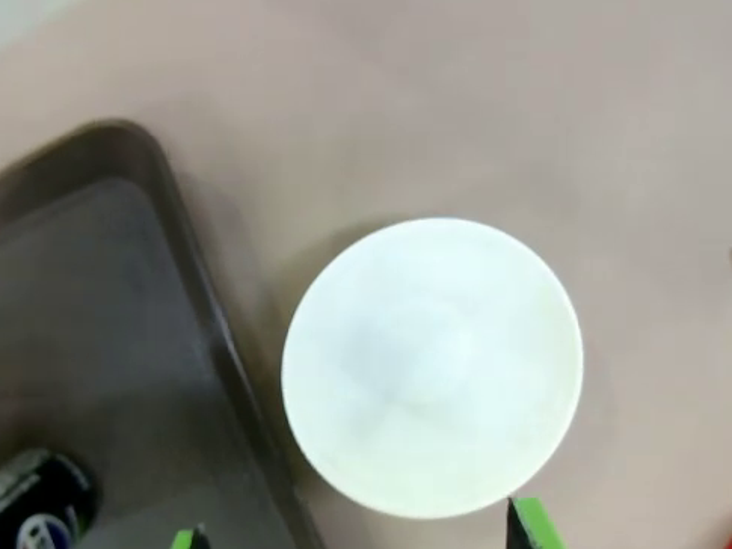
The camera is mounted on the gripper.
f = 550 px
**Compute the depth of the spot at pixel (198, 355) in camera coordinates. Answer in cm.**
Maybe 23.3 cm.

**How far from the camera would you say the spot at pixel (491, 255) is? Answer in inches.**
Its depth is about 7.6 in.

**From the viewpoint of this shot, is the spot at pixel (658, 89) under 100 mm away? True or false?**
False

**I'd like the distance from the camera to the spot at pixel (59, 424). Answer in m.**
It's 0.230 m away.

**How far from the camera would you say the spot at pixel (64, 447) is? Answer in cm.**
23.1 cm, roughly.

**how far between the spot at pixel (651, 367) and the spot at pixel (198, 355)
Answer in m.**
~0.221 m

